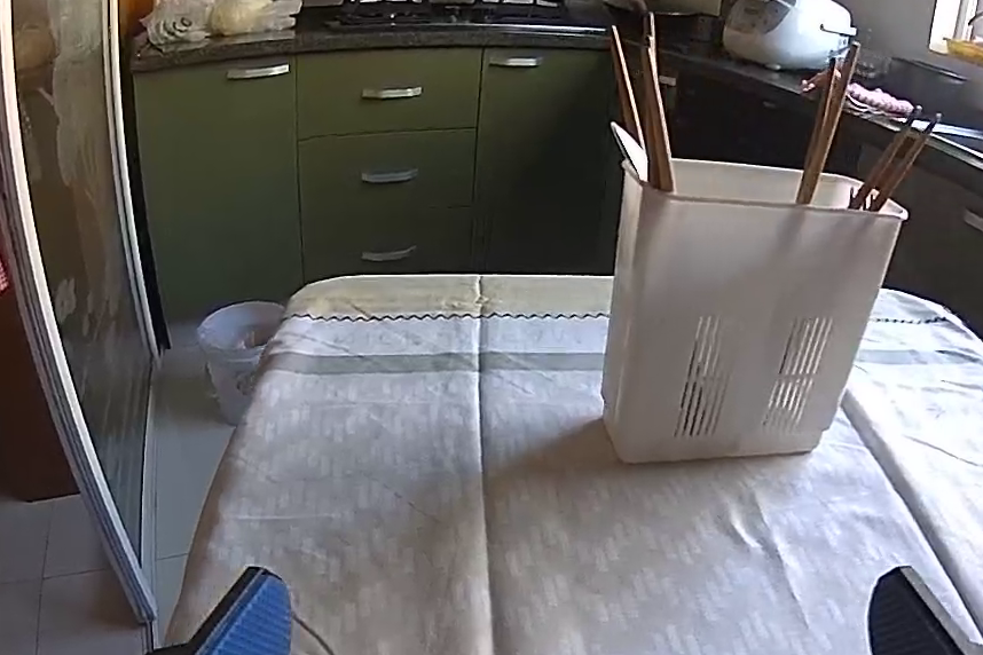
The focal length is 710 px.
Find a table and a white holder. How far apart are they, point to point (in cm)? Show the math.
Table: at (643, 606), depth ≈ 31.0 cm
White holder: at (746, 320), depth ≈ 34.8 cm
Difference in the image plane ≈ 14.4 cm
Depth difference = 34.8 - 31.0 = 3.8 cm
Straight-line distance = √(difference in the image plane² + depth difference²) = √(14.4² + 3.8²) = 14.9 cm
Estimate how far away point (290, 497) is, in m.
0.34
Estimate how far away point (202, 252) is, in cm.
160.0
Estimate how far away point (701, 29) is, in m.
1.89
